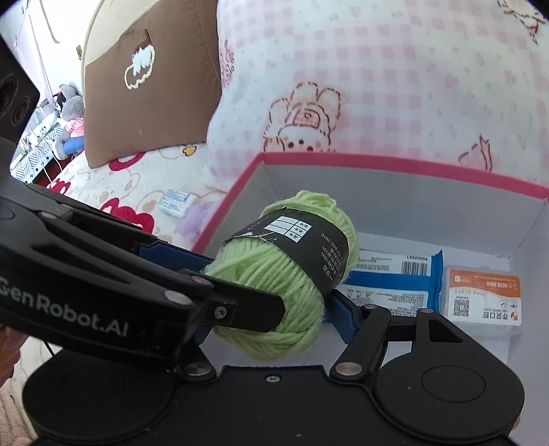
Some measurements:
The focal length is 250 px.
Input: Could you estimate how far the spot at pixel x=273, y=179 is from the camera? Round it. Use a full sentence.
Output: The distance between the lens and the spot at pixel x=273, y=179 is 25cm.
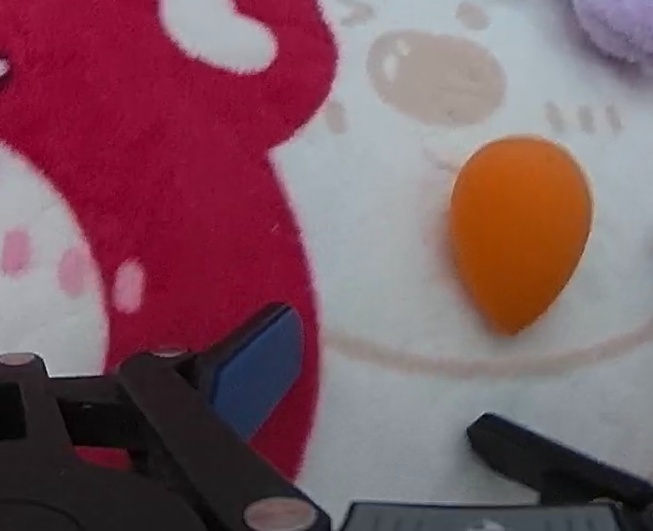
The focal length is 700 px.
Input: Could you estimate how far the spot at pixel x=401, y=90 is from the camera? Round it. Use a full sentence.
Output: The distance between the lens and the spot at pixel x=401, y=90 is 21cm.
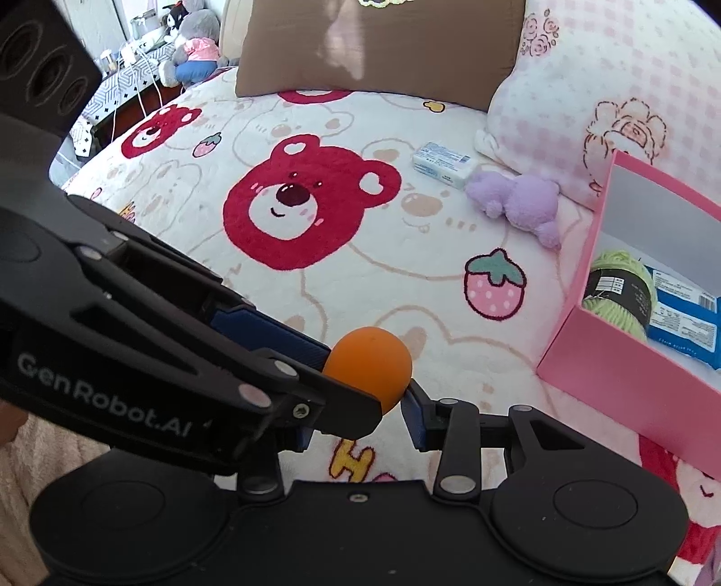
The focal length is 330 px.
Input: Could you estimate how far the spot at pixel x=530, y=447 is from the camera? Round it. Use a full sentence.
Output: The distance between the lens and the spot at pixel x=530, y=447 is 7cm.
